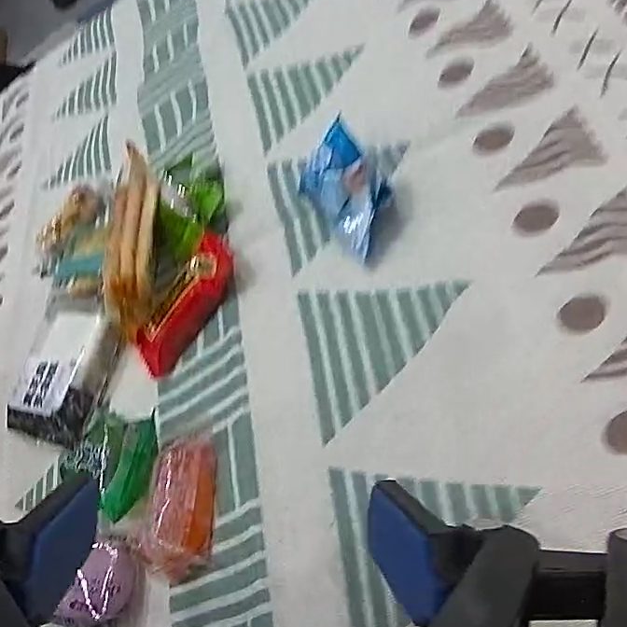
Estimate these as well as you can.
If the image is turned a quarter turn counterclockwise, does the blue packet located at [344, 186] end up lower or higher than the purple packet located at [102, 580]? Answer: Higher
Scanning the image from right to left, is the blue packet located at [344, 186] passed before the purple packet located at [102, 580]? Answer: Yes
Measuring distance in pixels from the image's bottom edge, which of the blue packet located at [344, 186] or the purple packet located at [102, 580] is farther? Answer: The blue packet
